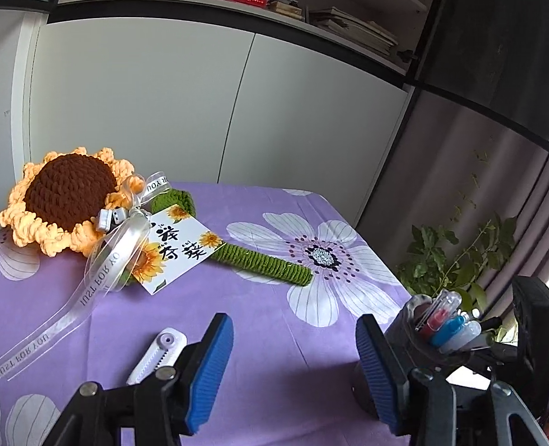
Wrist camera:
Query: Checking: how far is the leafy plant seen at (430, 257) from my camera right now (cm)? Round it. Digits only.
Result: 56
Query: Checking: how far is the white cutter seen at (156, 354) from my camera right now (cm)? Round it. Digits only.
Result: 19
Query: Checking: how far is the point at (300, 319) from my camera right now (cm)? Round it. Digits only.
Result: 28
